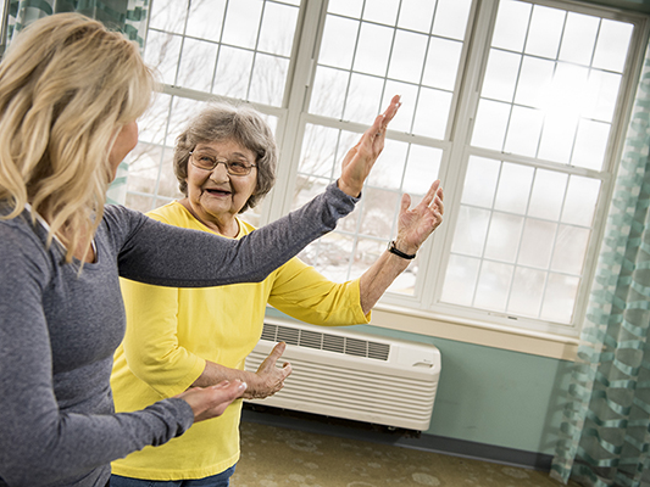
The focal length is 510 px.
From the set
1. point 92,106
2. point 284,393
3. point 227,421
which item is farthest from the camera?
point 284,393

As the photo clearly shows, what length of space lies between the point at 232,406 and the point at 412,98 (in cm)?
252

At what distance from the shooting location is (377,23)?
3152 millimetres

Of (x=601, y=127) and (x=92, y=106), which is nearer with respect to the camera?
(x=92, y=106)

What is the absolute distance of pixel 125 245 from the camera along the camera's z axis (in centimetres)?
87

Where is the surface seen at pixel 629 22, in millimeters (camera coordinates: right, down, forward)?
(1960, -1423, 3212)

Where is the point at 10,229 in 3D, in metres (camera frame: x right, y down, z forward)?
(-0.34, -0.02, 0.56)

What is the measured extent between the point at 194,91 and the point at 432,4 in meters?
1.58

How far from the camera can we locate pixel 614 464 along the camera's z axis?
2.91m

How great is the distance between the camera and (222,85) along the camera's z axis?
315 cm

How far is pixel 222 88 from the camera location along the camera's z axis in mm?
3152

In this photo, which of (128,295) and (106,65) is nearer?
(106,65)

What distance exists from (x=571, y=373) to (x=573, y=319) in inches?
14.7

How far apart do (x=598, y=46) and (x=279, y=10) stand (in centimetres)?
204

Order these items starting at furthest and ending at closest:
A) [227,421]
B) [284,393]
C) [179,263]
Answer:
1. [284,393]
2. [227,421]
3. [179,263]

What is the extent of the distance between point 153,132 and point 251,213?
778mm

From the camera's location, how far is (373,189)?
10.6ft

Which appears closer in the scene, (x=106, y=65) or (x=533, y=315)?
(x=106, y=65)

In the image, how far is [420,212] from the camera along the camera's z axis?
1264mm

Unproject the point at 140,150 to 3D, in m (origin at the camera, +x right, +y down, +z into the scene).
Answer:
(-1.14, -0.58, 3.17)

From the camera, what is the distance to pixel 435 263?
127 inches

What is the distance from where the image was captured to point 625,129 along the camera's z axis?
321cm

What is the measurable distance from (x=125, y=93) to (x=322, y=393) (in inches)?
96.3
